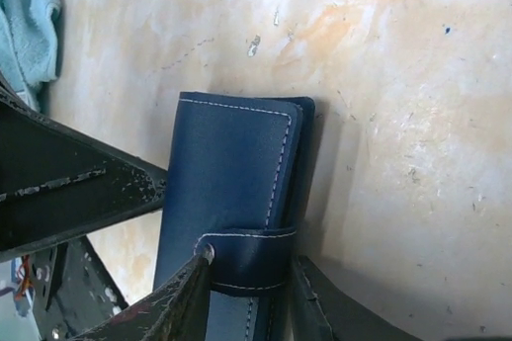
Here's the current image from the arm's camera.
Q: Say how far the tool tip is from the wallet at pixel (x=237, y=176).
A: 0.030 meters away.
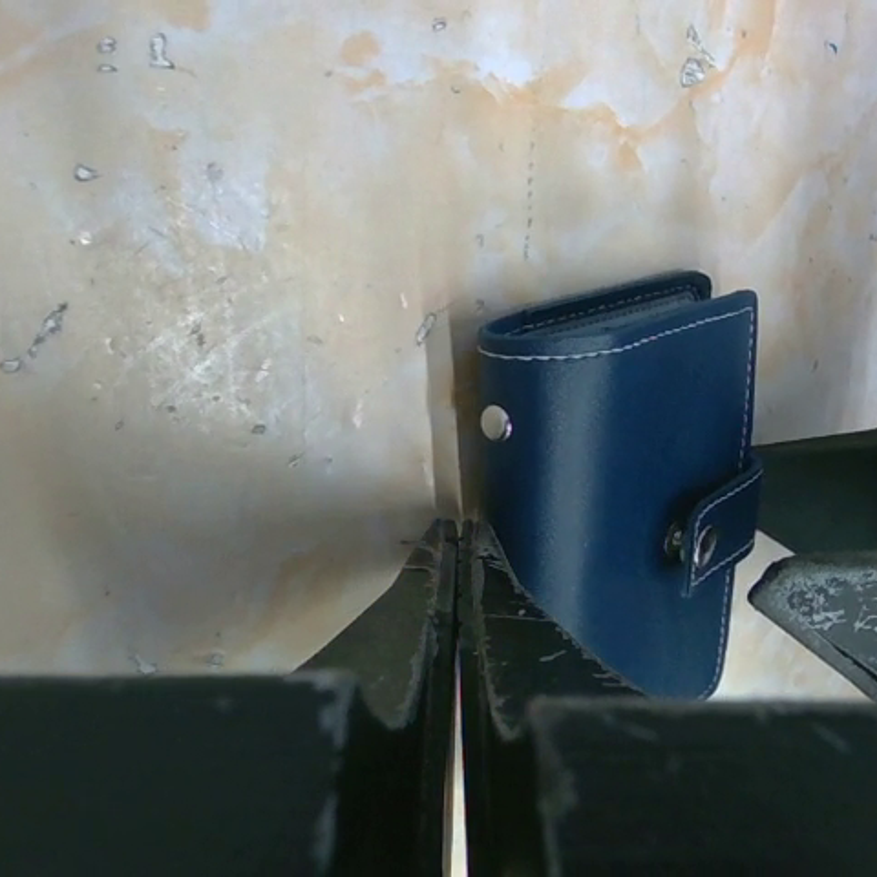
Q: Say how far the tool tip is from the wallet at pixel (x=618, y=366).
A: 0.044 meters away.
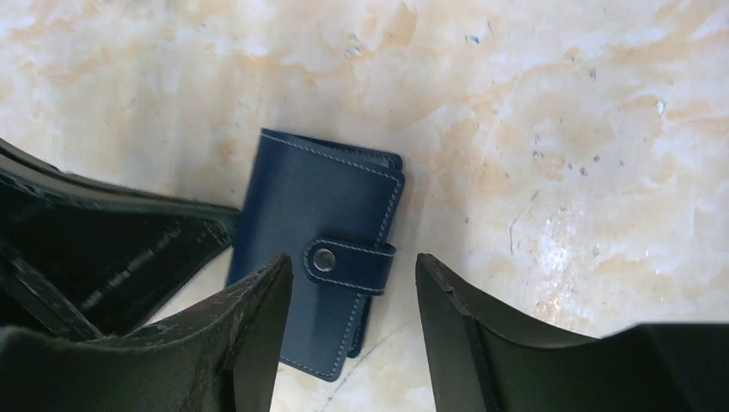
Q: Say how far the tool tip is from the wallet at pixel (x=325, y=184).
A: 0.041 meters away.
